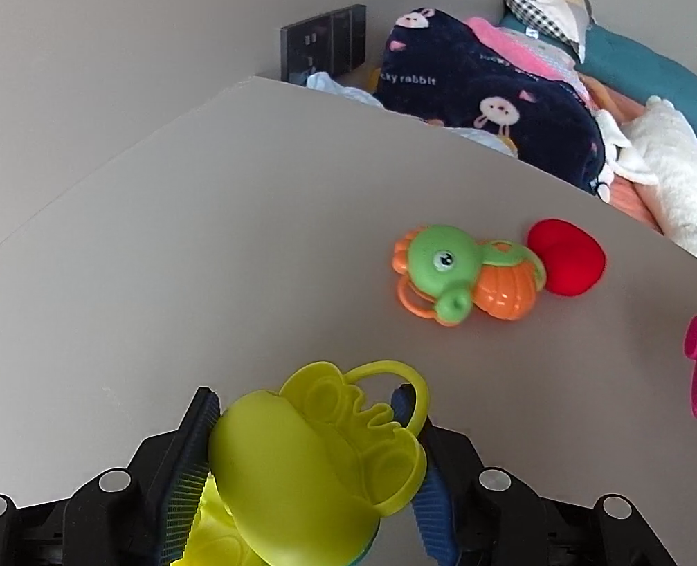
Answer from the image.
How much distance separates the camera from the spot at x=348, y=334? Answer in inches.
7.3 in
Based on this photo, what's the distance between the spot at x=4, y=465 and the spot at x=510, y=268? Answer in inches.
9.5 in
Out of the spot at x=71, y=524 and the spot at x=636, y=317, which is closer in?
The spot at x=71, y=524
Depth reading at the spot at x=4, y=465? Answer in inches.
4.8 in
